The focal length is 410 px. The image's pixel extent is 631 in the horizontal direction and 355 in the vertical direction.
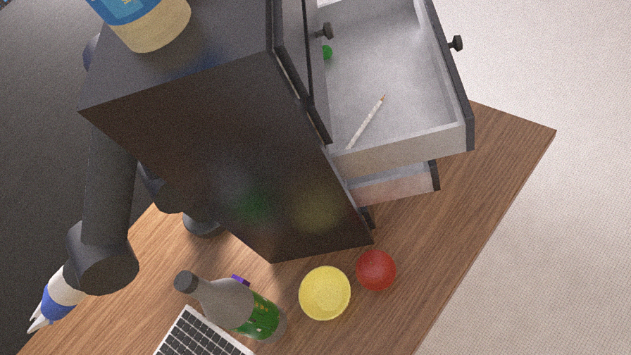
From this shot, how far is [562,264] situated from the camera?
59.48 inches

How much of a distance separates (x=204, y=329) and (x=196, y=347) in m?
0.04

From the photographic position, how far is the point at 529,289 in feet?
4.93

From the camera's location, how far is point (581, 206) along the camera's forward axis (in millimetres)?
1589

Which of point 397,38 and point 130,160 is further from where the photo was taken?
point 397,38

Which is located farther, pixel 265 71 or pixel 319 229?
pixel 319 229

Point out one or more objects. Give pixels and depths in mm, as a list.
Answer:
- pen (365, 123): 701 mm
- bowl (325, 293): 813 mm
- bottle (235, 306): 648 mm

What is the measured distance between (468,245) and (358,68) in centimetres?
39.4

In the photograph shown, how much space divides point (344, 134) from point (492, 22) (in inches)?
74.33

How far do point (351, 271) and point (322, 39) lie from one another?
1.573 feet

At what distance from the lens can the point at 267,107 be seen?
47.3cm

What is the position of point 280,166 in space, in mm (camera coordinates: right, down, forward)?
(-49, -15, 577)

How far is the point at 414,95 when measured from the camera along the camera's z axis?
2.315 feet

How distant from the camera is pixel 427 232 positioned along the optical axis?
812 millimetres

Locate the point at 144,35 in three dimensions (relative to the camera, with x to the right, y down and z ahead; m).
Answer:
(-0.188, -0.156, 0.452)

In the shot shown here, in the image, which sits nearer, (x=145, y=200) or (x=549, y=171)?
(x=145, y=200)

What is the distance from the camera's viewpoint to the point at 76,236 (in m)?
0.73

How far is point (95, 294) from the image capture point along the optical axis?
0.73 m
